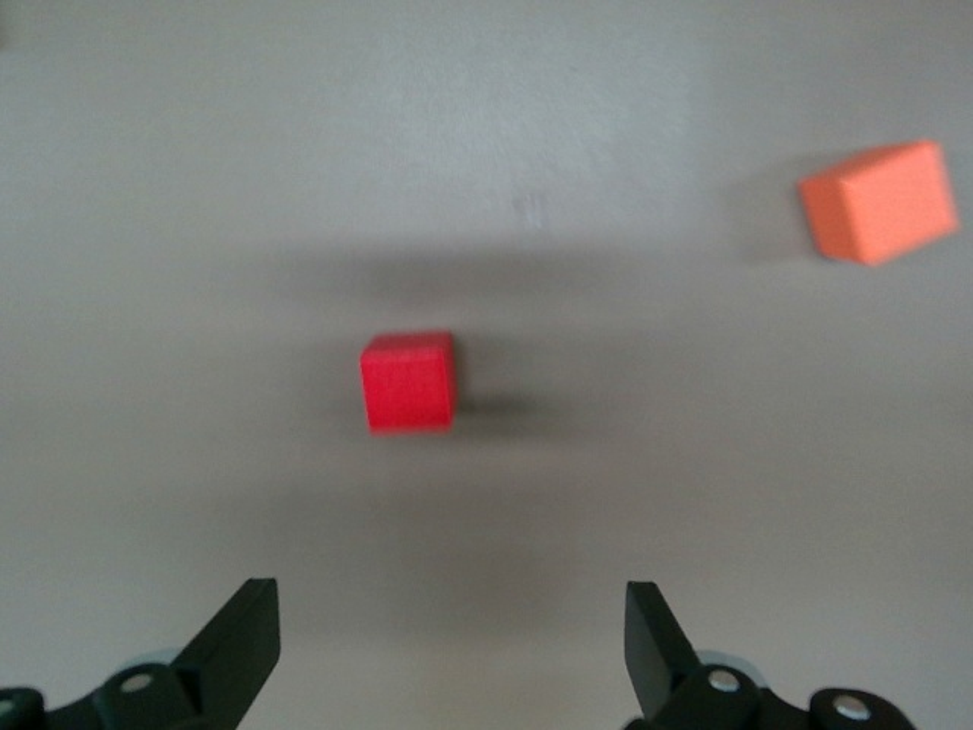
Laterally, the red block at (406, 368) lies away from the gripper tips by 4 cm to the left.
The approach depth from the fingertips to the red block at (406, 368) is about 17 cm.
In the camera picture, the jaws need to travel toward the red block at (406, 368) by going up.
